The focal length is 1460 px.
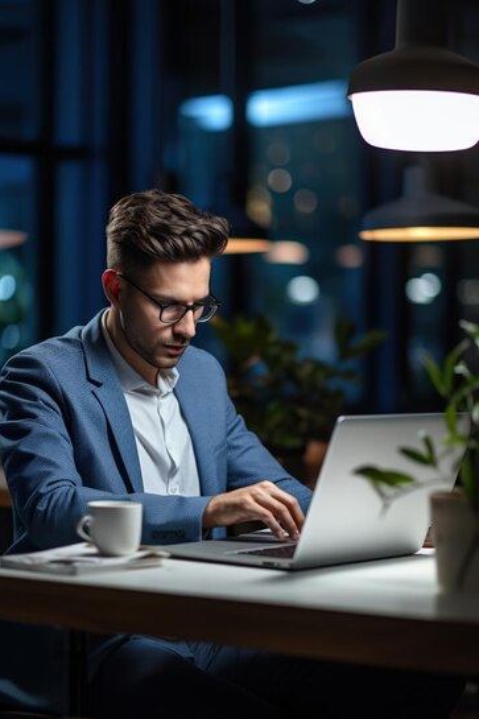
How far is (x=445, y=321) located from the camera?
26.2 feet

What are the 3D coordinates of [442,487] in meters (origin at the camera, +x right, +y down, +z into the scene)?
(0.32, 0.20, 2.28)

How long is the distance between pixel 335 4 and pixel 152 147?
1.30 m

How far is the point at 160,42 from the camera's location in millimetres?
8206

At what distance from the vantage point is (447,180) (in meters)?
7.72

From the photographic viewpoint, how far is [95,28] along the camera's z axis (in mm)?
8266

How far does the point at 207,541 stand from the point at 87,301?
5.63m

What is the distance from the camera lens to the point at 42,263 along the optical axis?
8.11 meters

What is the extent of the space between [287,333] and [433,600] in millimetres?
6416

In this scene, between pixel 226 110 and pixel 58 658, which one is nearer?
pixel 58 658

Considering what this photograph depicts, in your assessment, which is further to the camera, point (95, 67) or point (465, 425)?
point (95, 67)

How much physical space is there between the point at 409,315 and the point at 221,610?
629 cm

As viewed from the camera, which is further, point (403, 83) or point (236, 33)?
point (236, 33)

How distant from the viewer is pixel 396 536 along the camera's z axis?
8.13 feet

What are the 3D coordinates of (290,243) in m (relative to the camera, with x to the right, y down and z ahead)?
(0.30, -0.67, 8.45)

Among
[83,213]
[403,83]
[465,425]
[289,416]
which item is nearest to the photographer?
[465,425]

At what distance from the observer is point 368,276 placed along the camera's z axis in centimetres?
821

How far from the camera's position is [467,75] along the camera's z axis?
2.86 metres

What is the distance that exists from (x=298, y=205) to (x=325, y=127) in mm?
484

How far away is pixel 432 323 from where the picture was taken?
8.03 m

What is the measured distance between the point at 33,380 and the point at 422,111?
936mm

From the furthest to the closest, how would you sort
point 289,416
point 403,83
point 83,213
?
point 83,213, point 289,416, point 403,83

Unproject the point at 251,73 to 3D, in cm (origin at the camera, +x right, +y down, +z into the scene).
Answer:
(7, -163, 834)
